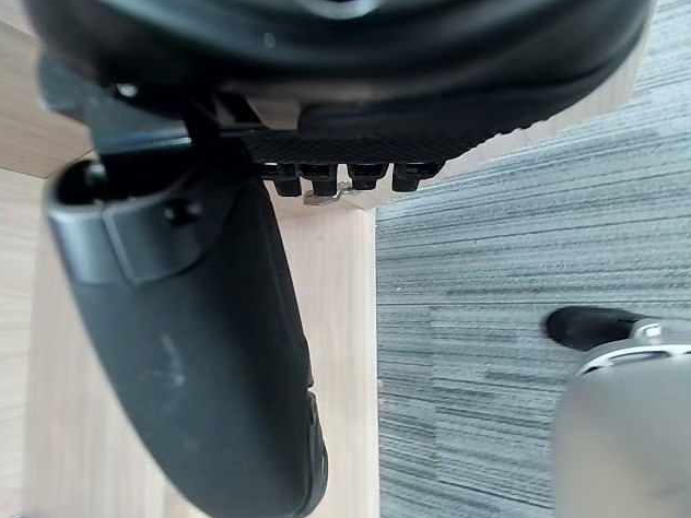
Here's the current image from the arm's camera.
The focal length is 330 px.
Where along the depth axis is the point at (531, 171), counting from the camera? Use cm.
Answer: 55.5 cm.
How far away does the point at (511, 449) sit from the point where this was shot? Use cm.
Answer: 52.6 cm.
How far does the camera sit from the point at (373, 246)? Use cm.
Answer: 69.3 cm.
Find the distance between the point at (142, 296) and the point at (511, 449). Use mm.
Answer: 642 mm.
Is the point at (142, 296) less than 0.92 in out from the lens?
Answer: No.
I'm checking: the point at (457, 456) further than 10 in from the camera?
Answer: Yes.
